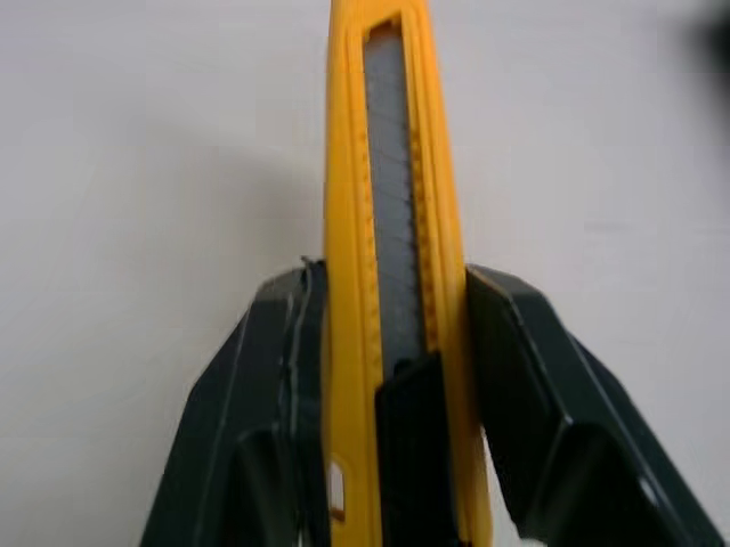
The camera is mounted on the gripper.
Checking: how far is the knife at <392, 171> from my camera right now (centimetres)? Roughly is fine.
The knife at <392, 171> sits about 10 centimetres away.
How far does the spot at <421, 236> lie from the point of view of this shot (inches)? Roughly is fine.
Somewhere near 4 inches.
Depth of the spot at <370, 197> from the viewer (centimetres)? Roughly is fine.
10 centimetres.
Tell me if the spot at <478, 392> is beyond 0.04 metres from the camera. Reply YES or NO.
YES.
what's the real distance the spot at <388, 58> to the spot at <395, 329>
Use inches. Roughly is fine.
My estimate is 3 inches.
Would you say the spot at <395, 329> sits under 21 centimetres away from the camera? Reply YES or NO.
YES.
